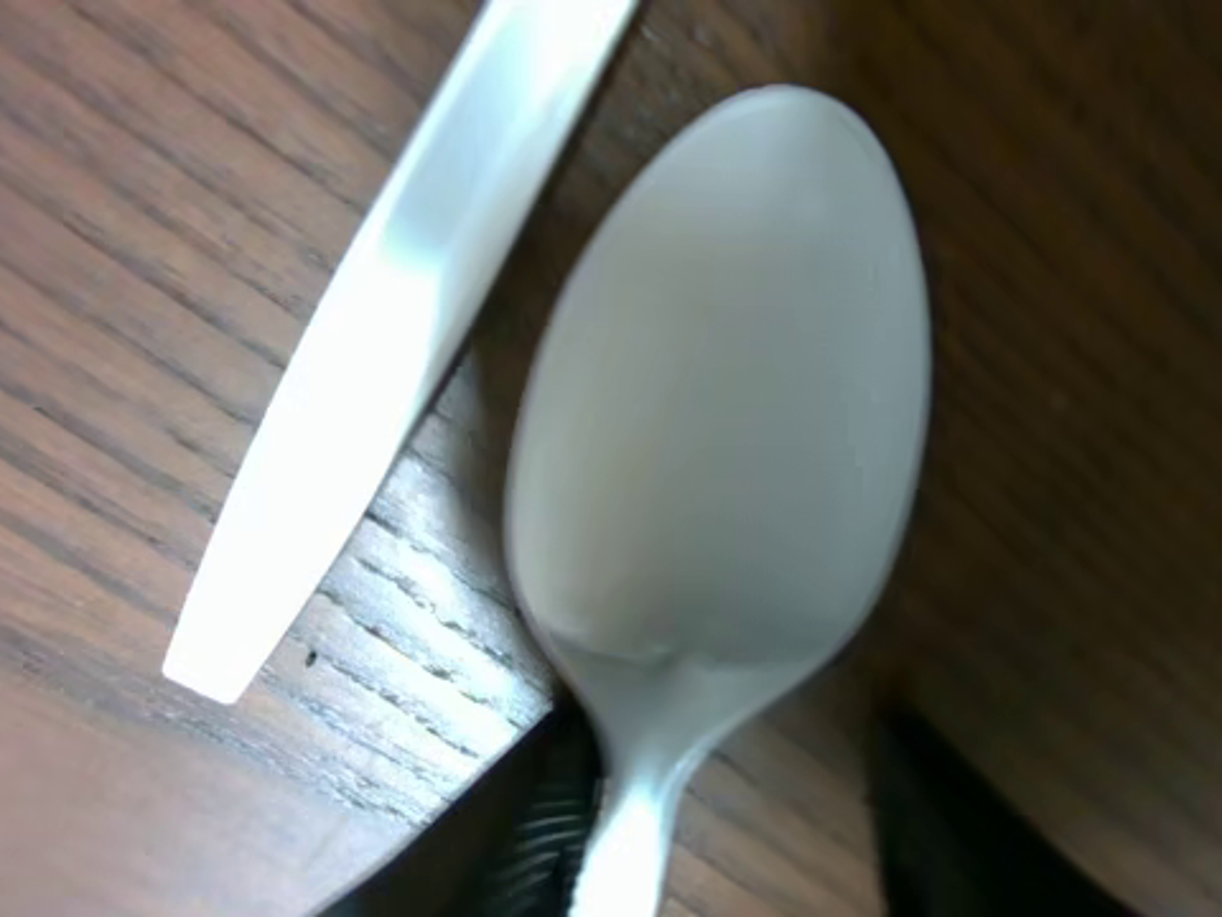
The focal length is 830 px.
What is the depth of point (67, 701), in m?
0.094
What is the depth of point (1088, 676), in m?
0.092
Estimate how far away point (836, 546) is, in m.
0.081
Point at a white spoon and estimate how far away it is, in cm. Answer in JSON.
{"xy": [719, 447], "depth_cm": 7.7}
